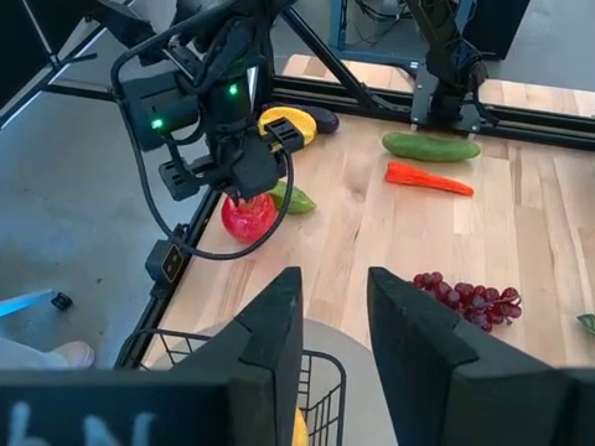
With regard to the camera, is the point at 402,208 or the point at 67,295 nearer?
the point at 402,208

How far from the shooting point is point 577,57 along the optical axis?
2.48 m

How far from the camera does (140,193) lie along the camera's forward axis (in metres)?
1.80

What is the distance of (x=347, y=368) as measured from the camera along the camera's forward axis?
0.50 m

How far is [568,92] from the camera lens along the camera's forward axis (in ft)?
2.75

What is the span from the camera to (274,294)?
0.09 meters

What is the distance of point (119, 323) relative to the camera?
4.702ft

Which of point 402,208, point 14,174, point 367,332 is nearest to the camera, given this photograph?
point 367,332

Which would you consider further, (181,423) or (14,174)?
(14,174)

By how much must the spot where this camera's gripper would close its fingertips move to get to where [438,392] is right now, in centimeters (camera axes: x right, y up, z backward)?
(1.3, -0.9, 4.6)

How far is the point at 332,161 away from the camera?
0.73 metres

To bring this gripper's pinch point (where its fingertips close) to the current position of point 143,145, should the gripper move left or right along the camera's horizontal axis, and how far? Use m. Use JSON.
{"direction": "left", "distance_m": 0.167}

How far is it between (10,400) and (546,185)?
802 millimetres

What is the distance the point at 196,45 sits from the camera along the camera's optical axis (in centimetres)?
38.0

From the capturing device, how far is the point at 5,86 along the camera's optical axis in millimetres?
2083

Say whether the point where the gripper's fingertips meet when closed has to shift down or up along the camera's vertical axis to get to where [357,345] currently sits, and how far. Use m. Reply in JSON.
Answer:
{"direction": "down", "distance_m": 0.140}

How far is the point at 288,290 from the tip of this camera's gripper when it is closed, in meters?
0.02

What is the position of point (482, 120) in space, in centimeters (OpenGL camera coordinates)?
(35.5, 19.6, -76.4)

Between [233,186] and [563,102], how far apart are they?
73.4cm

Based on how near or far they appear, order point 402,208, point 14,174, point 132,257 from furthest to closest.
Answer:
1. point 14,174
2. point 132,257
3. point 402,208

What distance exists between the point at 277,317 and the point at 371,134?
29.10 inches

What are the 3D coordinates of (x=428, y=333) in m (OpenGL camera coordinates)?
(0.022, -0.019, -0.068)

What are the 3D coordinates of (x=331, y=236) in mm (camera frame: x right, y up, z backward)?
(53, -20, -627)

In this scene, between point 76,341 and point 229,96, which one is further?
point 76,341

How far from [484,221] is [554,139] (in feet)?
0.84

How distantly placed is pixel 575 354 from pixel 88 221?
1.76 m

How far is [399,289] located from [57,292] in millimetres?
1676
